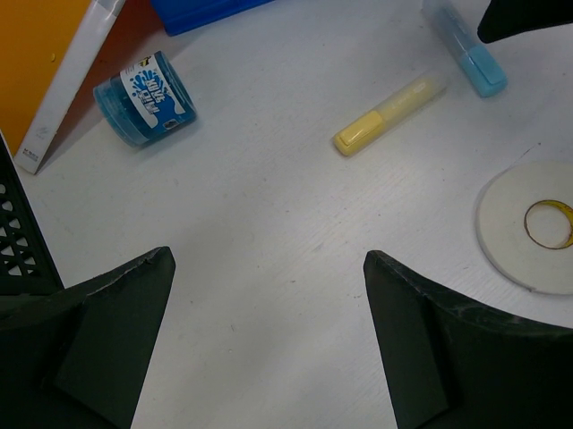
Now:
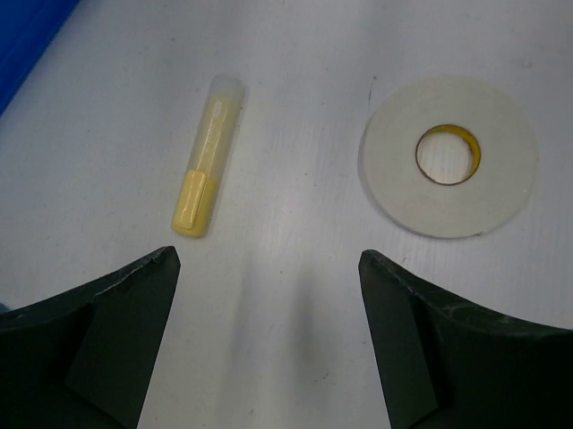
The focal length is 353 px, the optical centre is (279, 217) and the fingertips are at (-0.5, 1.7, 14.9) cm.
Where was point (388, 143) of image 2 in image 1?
[514, 188]
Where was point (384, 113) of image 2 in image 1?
[526, 169]
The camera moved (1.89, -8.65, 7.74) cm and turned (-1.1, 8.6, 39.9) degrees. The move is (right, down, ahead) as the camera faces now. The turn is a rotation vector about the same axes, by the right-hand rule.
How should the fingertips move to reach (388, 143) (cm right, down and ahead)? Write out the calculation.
Same point in image 1: (514, 188)
Lens distortion: small
Corrected for the turn = (514, 188) rotated by (1.1, -8.6, -39.9) degrees = (380, 66)
Parallax in y = 66 - 143 = -77 px
Pixels from centre = 66 - 217 = -151 px
Depth = (focal length * move down - pixels from centre * move ahead) / parallax = (353 * (-8.65) - (-151) * 7.74) / (-77) = (-3053.45 - (-1168.74)) / (-77) = -1884.71 / (-77) = 24.5 cm
Right of the camera = (x - centre x) * depth / focal length = (388 - 279) * 24.5 / 353 = 7.6 cm
Down from the camera = (y - centre y) * depth / focal length = (143 - 217) * 24.5 / 353 = -5.1 cm
From the fingertips = (right, down, depth) - fingertips = (7.6, -5.1, 24.5) - (-0.5, 1.7, 14.9) = (8.1, -6.8, 9.6) cm
If I closed now, would that point be between the fingertips? no
